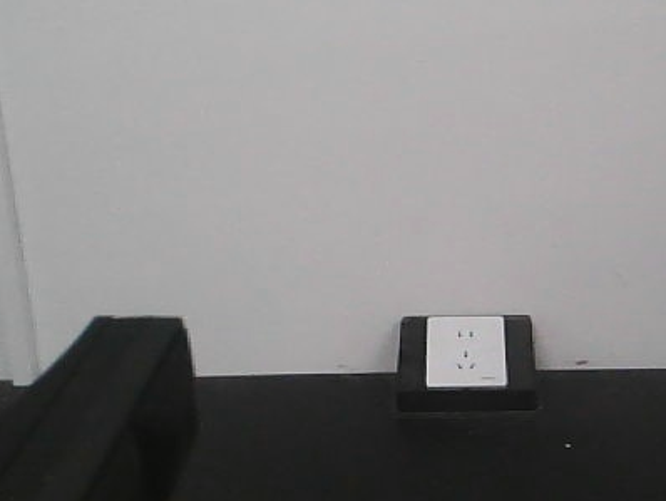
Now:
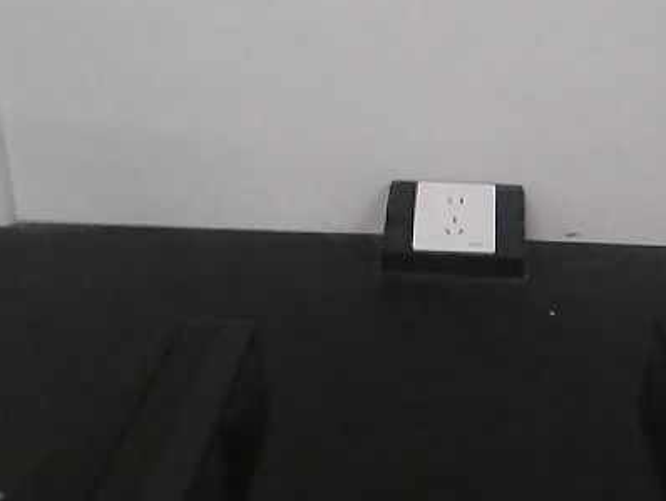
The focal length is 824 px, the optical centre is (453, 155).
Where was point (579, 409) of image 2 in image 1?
out of view
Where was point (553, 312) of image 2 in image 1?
[568, 444]
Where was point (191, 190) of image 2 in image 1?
[209, 338]
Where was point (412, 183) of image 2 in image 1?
[422, 318]
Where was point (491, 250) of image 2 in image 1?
[503, 383]
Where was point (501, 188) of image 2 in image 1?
[509, 319]
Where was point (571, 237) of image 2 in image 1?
[581, 364]
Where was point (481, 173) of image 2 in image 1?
[489, 305]
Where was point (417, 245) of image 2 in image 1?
[430, 382]
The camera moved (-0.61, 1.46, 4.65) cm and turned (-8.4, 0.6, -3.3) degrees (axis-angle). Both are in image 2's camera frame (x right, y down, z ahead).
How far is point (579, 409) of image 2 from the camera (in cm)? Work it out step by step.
In image 1: out of view, so can't triangulate
Depth ≈ 65.1 cm
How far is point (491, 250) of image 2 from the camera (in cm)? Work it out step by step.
In image 1: (503, 383)
Lens distortion: small
With the camera's turn undone = (503, 383) rotated by (8.4, -0.6, 3.3) degrees = (484, 259)
Parallax in y = 259 − 250 = 9 px, too small to triangulate
Depth ≈ 83.2 cm
